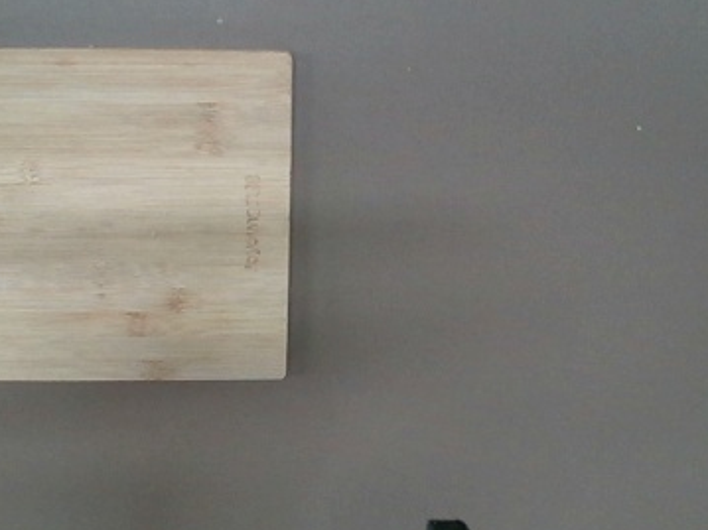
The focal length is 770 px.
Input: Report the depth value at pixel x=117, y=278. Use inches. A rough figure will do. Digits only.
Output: 21
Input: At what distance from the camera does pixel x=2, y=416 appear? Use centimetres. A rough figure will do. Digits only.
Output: 56
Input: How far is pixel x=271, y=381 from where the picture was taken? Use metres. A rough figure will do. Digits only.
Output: 0.58
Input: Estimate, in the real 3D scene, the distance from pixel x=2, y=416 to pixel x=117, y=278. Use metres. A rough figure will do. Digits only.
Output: 0.15
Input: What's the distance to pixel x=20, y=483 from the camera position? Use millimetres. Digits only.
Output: 573
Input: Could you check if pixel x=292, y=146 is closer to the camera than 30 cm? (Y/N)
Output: N
